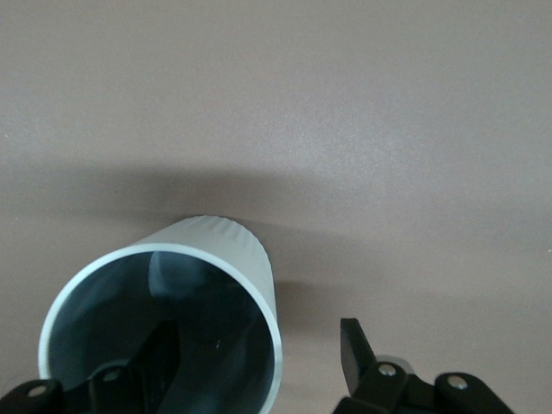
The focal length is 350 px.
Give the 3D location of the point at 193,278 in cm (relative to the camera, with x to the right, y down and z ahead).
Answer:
(-4.9, 4.2, 20.8)

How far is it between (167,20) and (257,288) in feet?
0.512

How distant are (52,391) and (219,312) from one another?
0.367ft

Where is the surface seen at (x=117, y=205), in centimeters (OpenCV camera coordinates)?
(-9.3, -0.1, 20.4)

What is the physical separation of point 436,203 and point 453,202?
1.0 centimetres

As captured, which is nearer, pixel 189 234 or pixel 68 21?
pixel 189 234

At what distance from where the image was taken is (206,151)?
0.201 m

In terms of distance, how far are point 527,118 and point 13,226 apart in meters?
0.309

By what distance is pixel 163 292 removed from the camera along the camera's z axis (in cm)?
20.8

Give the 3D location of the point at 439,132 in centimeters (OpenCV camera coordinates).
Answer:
(9.6, -4.4, 20.1)

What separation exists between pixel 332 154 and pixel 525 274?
14.1cm

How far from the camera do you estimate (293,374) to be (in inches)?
8.55

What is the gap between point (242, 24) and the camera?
19.3cm

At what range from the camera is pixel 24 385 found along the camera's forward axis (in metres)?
0.103

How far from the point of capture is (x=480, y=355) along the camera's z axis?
0.217 m

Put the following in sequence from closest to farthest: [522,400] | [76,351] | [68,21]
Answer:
[76,351]
[68,21]
[522,400]

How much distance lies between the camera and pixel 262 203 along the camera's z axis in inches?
8.07

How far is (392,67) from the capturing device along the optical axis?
0.197 m

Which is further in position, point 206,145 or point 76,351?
point 206,145

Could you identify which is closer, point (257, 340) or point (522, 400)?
point (257, 340)

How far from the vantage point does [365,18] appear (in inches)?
7.61

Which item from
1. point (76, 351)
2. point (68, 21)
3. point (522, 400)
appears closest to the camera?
point (76, 351)

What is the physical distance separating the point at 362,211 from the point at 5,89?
0.704 ft
